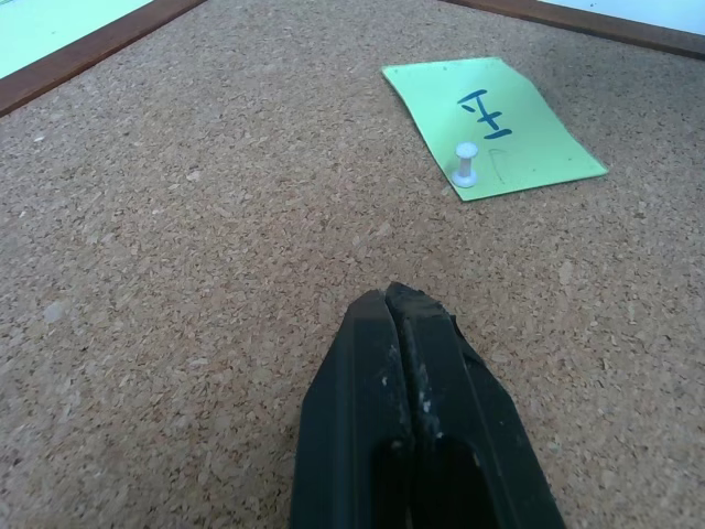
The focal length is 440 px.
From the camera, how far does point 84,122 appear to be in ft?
0.496

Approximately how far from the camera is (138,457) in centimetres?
8.5

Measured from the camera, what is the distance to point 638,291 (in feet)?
0.364

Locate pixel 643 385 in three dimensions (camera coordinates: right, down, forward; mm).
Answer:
(65, 26, 96)

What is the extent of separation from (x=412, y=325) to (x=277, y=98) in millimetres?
118

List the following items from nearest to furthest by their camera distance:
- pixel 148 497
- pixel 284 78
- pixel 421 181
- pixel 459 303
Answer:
pixel 148 497
pixel 459 303
pixel 421 181
pixel 284 78

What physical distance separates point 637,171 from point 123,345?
0.158 meters

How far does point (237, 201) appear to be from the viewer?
129 mm

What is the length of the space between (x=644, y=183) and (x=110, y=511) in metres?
0.165

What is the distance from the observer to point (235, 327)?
10.3 centimetres

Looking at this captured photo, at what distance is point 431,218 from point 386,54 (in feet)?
0.312

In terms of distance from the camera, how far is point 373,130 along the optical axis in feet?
0.492

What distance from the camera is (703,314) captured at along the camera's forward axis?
107 mm

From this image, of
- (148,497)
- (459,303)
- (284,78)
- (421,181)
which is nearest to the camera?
(148,497)

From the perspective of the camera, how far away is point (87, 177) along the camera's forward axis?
0.440 ft

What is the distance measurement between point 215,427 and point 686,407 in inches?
3.98

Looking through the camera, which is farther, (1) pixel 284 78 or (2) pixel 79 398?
(1) pixel 284 78

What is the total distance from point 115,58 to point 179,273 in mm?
122

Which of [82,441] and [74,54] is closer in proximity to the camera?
[82,441]

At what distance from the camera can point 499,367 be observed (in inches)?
3.86

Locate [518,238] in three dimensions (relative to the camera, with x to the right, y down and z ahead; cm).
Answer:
(4.6, -0.8, 12.1)

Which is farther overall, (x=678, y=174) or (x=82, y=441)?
(x=678, y=174)

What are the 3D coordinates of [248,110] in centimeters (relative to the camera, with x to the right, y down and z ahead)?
(-3.8, -5.7, 15.6)
